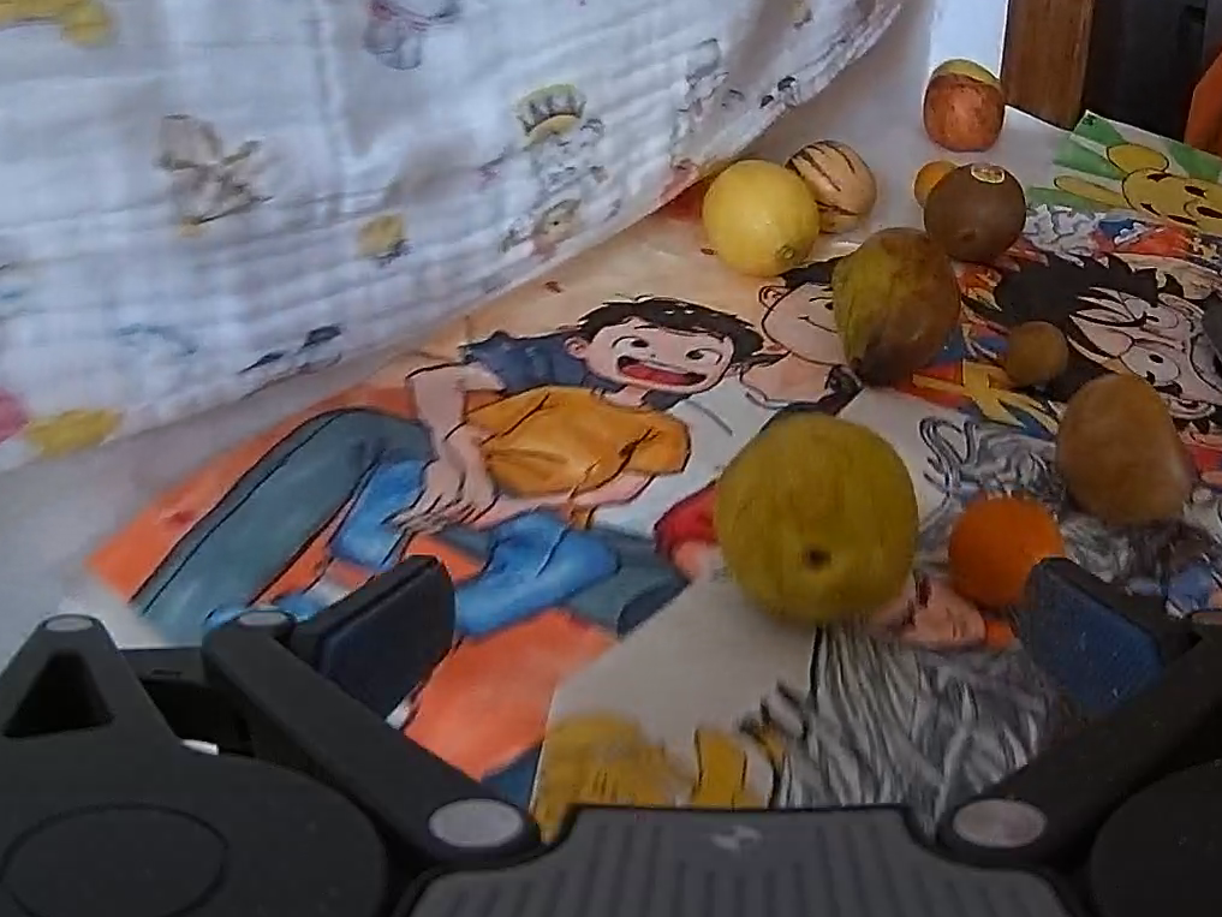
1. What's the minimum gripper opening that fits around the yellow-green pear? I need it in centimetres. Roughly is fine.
5 cm
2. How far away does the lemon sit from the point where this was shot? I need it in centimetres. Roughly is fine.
41 cm
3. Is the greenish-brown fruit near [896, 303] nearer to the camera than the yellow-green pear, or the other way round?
the yellow-green pear
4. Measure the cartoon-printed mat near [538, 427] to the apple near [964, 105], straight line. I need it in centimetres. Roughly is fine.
46 cm
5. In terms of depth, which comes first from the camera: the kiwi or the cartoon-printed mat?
the cartoon-printed mat
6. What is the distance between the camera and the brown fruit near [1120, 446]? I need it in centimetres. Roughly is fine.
26 cm
